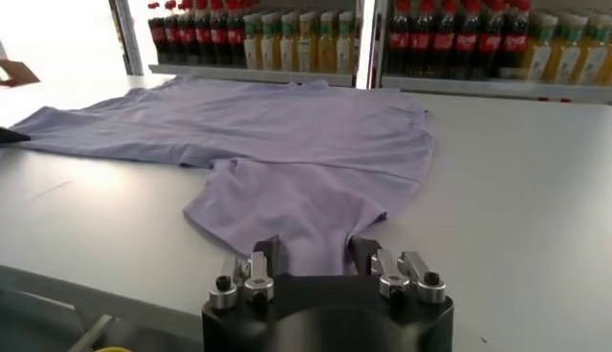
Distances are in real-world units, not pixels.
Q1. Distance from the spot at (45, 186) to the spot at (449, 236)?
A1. 35.1 cm

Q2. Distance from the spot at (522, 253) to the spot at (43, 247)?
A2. 33.3 cm

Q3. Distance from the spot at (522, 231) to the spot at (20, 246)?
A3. 36.1 cm

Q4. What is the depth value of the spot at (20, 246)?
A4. 22.3 cm

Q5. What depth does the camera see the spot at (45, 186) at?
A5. 28.9 cm

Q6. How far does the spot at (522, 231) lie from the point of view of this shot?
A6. 23.1 cm

